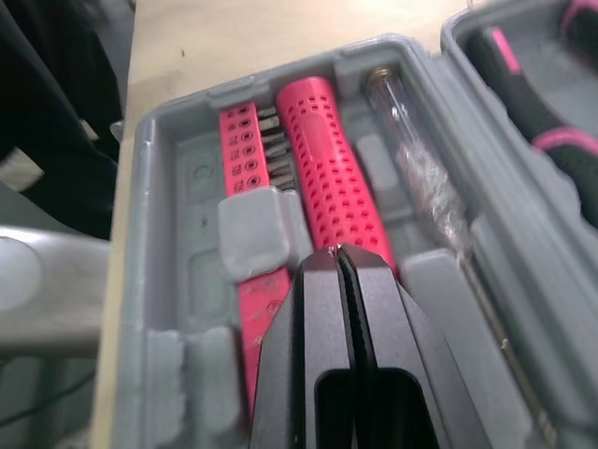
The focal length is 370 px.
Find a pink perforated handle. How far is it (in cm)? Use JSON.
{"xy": [343, 215], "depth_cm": 11.0}
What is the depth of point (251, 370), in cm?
9.7
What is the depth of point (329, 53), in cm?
15.0
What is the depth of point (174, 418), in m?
0.098
